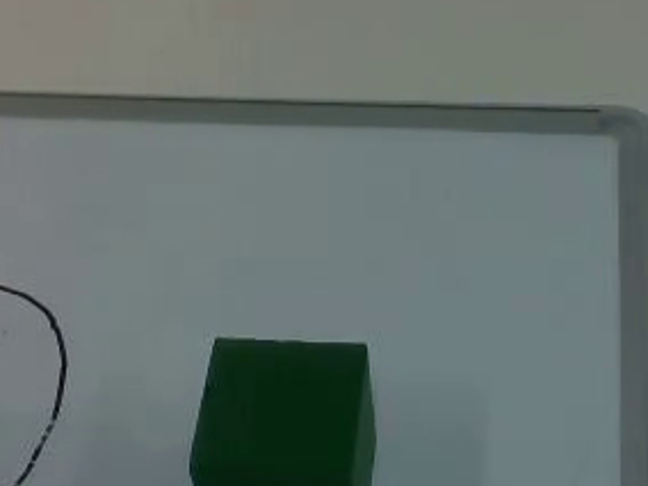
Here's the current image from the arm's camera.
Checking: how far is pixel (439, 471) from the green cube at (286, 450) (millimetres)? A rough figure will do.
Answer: That's roughly 73 millimeters.
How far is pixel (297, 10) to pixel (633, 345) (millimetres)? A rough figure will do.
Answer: 248 millimeters
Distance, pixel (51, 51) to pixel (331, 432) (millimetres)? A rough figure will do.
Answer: roughly 299 millimeters
